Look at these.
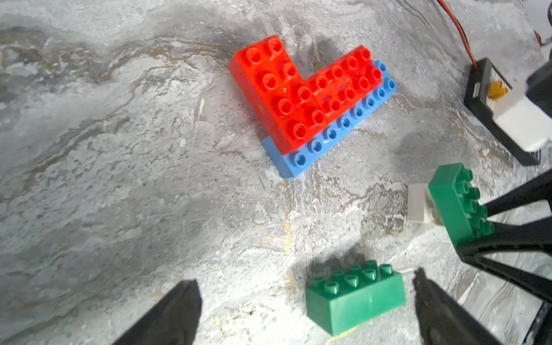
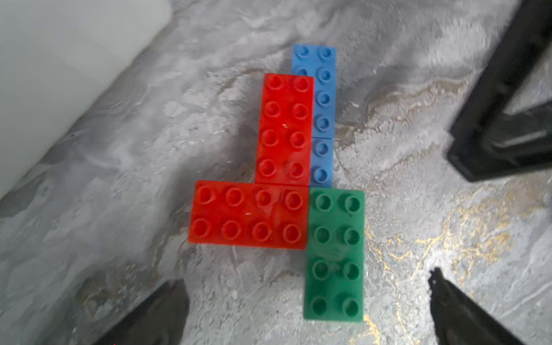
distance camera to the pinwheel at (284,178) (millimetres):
148
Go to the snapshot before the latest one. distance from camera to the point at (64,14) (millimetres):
154
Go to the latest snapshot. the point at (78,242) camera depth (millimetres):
192
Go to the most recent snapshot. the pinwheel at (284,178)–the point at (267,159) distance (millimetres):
14
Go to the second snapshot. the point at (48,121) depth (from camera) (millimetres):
179
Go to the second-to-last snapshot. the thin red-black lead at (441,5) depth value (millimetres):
277
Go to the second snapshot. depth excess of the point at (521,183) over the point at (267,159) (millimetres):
25
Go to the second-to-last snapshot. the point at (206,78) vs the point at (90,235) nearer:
point at (90,235)
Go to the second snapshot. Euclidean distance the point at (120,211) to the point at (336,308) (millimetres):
151
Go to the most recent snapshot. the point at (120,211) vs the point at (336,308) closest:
point at (336,308)
